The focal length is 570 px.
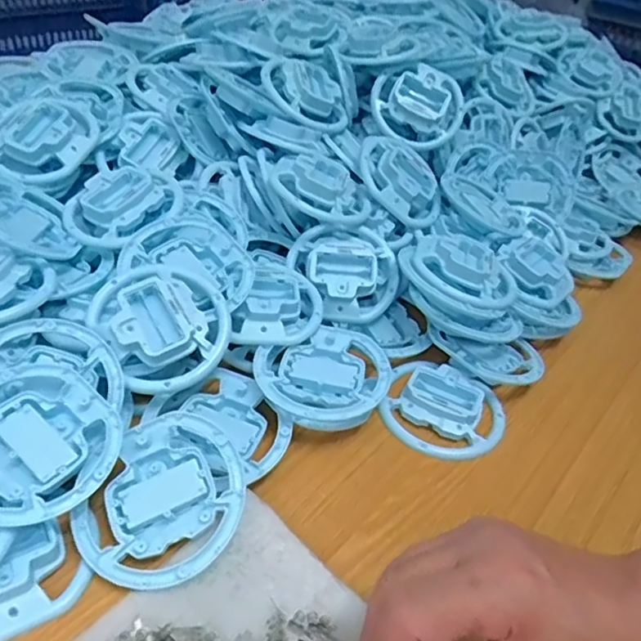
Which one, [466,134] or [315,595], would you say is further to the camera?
[466,134]

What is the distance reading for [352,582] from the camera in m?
0.356

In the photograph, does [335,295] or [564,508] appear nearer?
[564,508]

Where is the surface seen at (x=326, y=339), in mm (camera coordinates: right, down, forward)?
(5, 16, 489)

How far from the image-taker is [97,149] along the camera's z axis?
1.880ft

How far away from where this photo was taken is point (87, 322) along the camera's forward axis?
16.76 inches

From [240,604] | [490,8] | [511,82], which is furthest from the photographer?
[490,8]

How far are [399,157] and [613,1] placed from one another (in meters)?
1.445

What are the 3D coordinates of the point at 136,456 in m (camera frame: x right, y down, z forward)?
(-0.122, 0.090, 0.380)

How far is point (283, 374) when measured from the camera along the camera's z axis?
451mm

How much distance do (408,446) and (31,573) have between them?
0.269 meters

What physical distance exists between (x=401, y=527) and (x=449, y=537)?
12.7cm

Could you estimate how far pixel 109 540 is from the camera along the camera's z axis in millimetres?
348

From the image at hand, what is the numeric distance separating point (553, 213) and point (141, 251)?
1.557 ft

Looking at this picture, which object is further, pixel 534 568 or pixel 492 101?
pixel 492 101

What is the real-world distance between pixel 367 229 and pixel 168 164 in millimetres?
212

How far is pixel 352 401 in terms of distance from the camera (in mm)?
435

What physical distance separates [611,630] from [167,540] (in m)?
0.243

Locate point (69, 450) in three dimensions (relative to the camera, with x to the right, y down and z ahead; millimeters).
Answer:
(-159, 82, 362)

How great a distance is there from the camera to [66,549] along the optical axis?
0.346 metres

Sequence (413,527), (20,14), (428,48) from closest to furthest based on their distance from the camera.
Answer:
(413,527) → (428,48) → (20,14)

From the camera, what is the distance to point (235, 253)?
492mm

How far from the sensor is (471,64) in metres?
0.713
